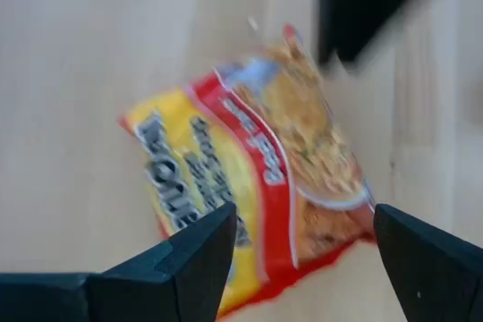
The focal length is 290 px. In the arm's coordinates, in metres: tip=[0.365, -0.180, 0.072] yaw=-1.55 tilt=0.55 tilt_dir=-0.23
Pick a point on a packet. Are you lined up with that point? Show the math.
Packet: at (256, 161)
Where the gripper would land: (284, 215)
Gap right in the picture ≈ -0.015 m
Gap up in the picture ≈ 0.027 m
Picture right, in the arm's axes = (cos(yaw), sin(yaw)) = (cos(-1.55), sin(-1.55)) = (0.021, -1.000)
Picture up, in the arm's axes = (-sin(yaw), cos(yaw)) = (1.000, 0.021)
Move = gap right × picture right + gap up × picture up = -0.015 × (0.021, -1.000) + 0.027 × (1.000, 0.021) = (0.027, 0.016) m
Target = tip + move = (0.365, -0.180) + (0.027, 0.016) = (0.392, -0.164) m
Length of the move = √(0.027² + 0.016²) = 0.031 m
Lined up (within 0.02 m)? 0.031 ≥ 0.02, so no
